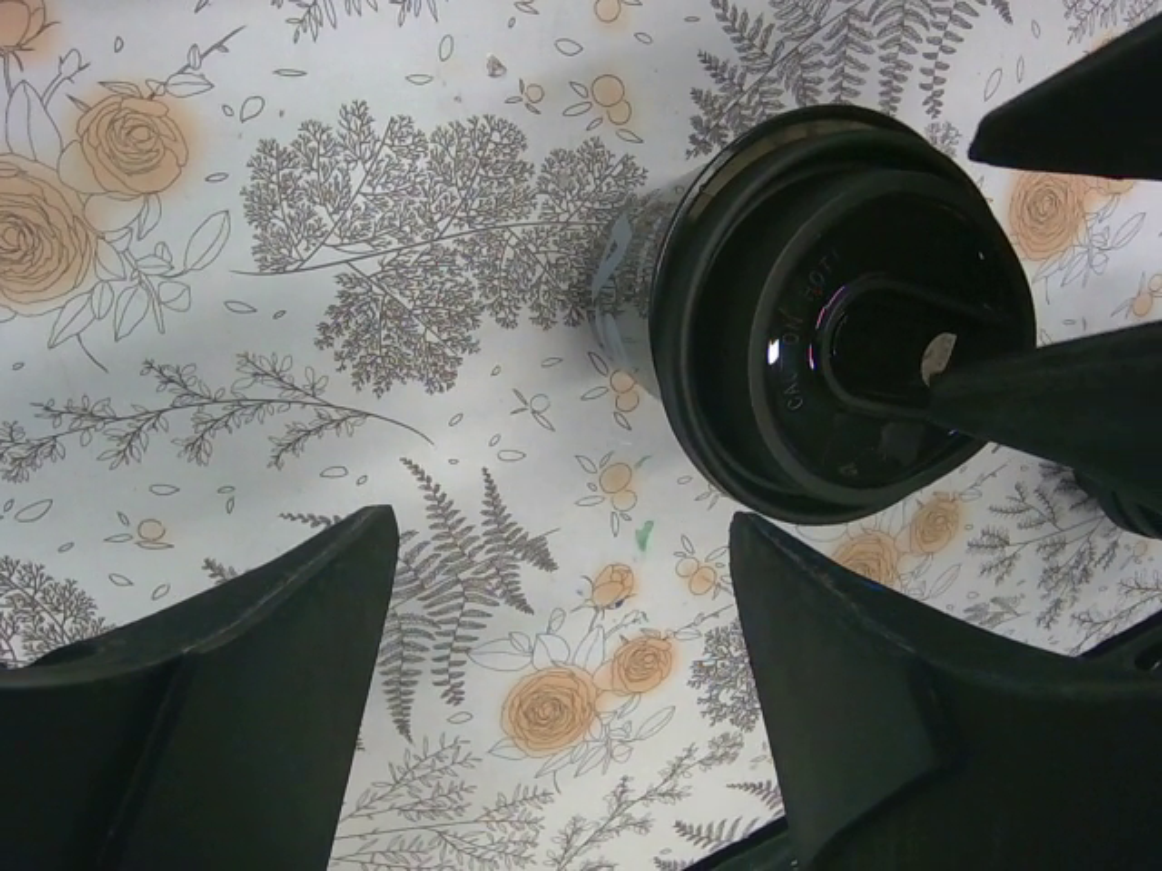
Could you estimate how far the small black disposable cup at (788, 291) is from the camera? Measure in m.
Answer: 0.139 m
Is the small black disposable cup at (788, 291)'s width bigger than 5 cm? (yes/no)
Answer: yes
